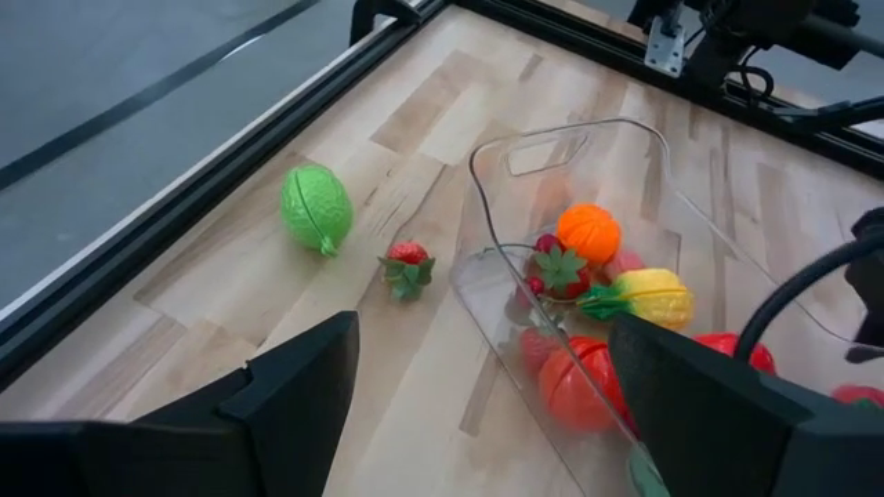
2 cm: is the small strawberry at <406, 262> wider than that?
Yes.
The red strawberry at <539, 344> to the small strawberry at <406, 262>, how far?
Roughly 10.3 cm.
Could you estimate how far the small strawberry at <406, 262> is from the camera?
Roughly 30.7 cm.
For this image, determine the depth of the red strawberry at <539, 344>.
Roughly 29.1 cm.
